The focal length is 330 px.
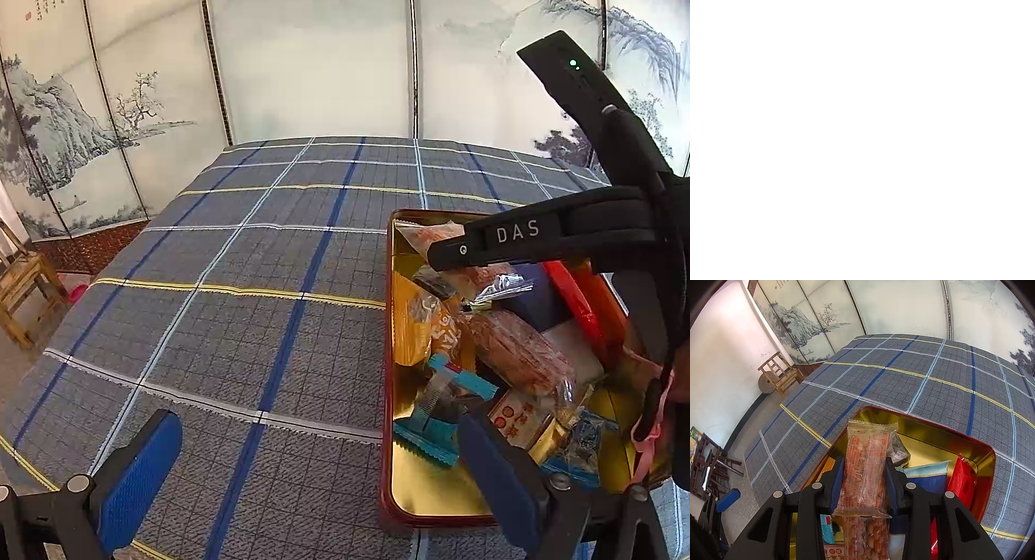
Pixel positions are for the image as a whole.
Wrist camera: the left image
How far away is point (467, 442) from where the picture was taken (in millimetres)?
94

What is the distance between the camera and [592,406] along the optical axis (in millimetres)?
173

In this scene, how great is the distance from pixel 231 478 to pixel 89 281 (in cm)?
167.9

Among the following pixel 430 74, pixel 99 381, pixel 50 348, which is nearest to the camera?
pixel 99 381

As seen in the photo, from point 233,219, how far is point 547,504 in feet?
1.325

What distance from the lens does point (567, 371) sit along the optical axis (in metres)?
0.156

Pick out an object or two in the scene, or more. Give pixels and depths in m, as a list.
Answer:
- plaid tablecloth [242,296]: 0.273 m
- painted folding screen [312,50]: 0.653 m

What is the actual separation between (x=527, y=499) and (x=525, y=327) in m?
0.153

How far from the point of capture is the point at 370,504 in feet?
0.469

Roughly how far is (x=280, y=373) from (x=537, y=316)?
7.13 inches

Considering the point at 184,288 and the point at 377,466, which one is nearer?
the point at 377,466

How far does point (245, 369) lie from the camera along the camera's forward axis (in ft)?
0.700

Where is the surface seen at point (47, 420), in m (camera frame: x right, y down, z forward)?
(-0.243, 0.107, 0.168)

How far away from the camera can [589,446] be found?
0.434ft

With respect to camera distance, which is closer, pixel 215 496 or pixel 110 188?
pixel 215 496

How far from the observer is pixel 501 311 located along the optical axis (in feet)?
0.656

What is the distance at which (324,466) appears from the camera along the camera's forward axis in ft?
0.527

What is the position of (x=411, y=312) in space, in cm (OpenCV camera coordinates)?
(4.0, 1.9, 19.7)
